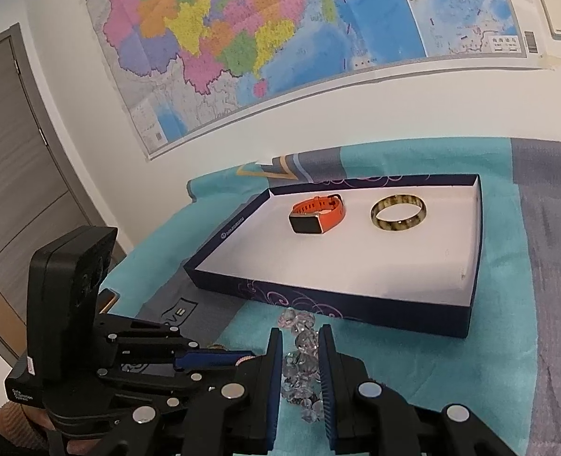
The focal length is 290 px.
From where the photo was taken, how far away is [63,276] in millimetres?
102

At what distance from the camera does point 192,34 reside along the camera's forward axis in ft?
1.491

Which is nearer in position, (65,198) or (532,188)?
(532,188)

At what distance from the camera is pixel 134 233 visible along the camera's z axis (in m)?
1.293

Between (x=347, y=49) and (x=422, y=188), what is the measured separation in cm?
22.4

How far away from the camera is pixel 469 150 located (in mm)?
306

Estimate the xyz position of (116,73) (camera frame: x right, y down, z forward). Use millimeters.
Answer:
(-479, -465, 653)

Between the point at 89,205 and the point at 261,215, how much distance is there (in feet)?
4.264

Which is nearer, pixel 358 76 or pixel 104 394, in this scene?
pixel 104 394

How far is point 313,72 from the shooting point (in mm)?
392

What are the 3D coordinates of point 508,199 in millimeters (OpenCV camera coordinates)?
(237, -39, 232)

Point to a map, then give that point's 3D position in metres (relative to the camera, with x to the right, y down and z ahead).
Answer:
(296, 34), at (0.019, -0.296, 0.365)

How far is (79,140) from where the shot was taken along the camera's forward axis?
1.094 m

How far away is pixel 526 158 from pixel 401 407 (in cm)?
36.3

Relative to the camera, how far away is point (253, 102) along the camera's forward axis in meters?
0.487

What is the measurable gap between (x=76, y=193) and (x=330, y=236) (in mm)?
1438

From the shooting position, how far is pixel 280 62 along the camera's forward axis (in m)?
0.410

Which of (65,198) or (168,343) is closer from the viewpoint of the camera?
(168,343)
